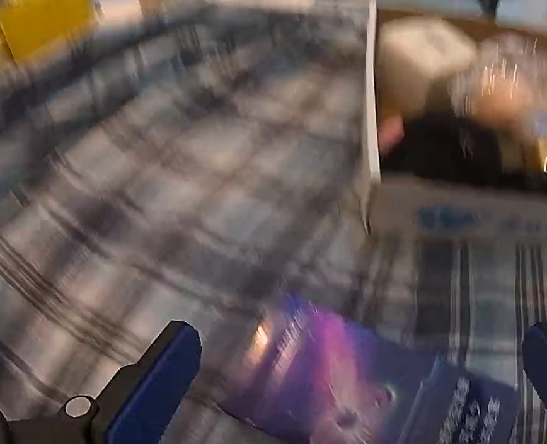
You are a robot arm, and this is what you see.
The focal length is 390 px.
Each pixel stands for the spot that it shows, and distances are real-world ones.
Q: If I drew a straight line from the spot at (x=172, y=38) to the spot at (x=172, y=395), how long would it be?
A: Roughly 0.232 metres.
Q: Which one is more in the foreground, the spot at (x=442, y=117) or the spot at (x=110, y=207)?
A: The spot at (x=442, y=117).
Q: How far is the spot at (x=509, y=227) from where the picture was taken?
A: Roughly 0.157 metres.
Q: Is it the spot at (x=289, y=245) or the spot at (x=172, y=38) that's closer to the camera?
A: The spot at (x=289, y=245).
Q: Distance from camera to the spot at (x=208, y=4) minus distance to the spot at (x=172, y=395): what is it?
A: Roughly 0.156 metres.
